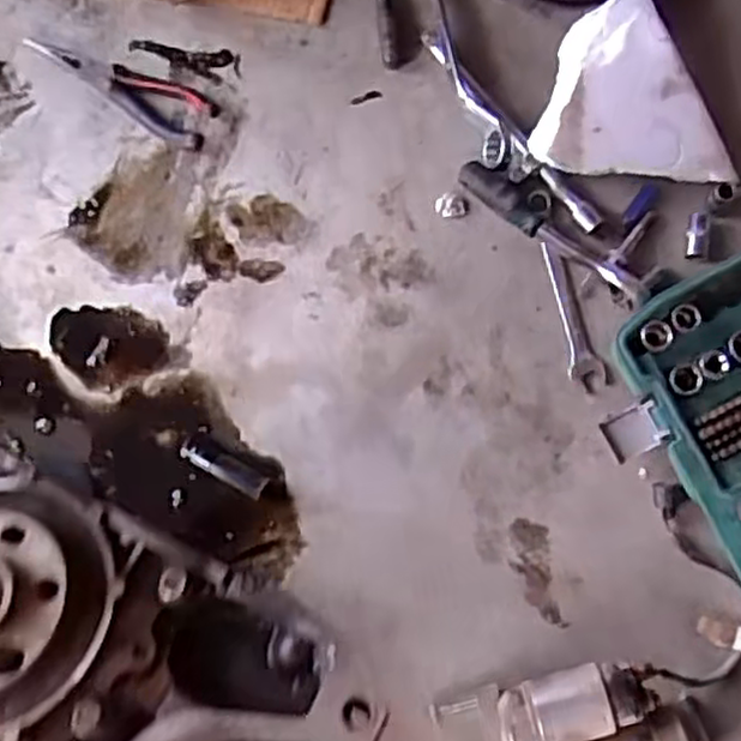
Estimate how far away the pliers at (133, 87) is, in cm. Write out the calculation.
Edge pixels: (35, 52), (199, 132)
Actual size across the view ≈ 17.1 cm
Apparent size = √((199 - 35)² + (132 - 52)²) = 182 px
Focal length ≈ 850 px
Depth = focal length × actual size / apparent size = 850 × 17.1 / 182 = 79.9 cm
